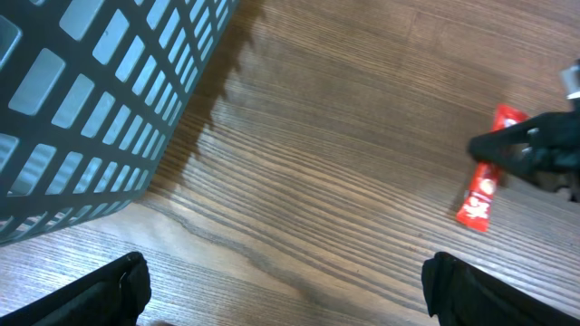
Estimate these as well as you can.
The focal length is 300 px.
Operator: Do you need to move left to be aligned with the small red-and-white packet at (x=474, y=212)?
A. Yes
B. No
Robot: B. No
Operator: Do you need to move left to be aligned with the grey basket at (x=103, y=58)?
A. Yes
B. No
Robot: A. Yes
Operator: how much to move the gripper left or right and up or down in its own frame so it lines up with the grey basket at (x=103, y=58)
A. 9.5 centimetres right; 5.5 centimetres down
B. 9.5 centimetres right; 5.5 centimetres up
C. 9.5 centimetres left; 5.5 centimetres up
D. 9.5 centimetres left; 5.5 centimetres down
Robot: C. 9.5 centimetres left; 5.5 centimetres up
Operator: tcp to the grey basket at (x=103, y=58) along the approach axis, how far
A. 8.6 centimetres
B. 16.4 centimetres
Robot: A. 8.6 centimetres
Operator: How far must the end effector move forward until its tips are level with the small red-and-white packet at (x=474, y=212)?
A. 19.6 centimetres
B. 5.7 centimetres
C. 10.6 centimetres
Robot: A. 19.6 centimetres
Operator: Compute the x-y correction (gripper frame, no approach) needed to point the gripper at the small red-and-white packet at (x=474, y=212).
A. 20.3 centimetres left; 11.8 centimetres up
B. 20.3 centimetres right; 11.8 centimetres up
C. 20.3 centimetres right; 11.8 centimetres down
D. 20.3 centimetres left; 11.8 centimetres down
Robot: C. 20.3 centimetres right; 11.8 centimetres down
